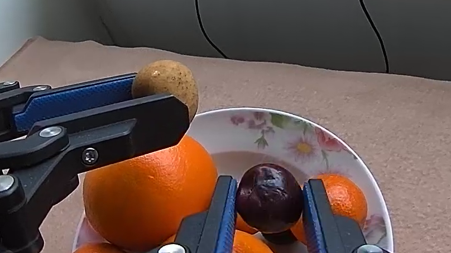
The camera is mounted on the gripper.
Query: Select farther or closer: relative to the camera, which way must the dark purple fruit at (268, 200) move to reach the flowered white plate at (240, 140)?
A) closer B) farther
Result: B) farther
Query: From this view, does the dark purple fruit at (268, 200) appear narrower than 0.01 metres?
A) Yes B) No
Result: B) No
